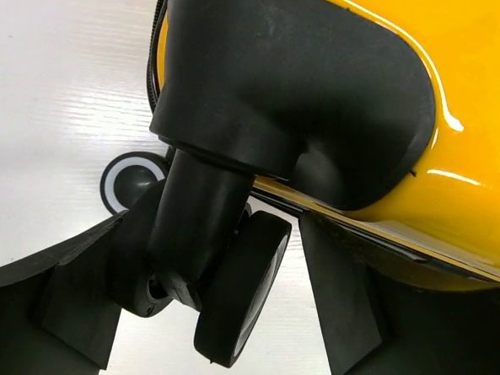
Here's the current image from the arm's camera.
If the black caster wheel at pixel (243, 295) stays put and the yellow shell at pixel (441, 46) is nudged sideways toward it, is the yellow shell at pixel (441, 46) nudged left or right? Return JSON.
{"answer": "left"}
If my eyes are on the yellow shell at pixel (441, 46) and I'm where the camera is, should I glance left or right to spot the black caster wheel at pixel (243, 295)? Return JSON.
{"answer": "left"}
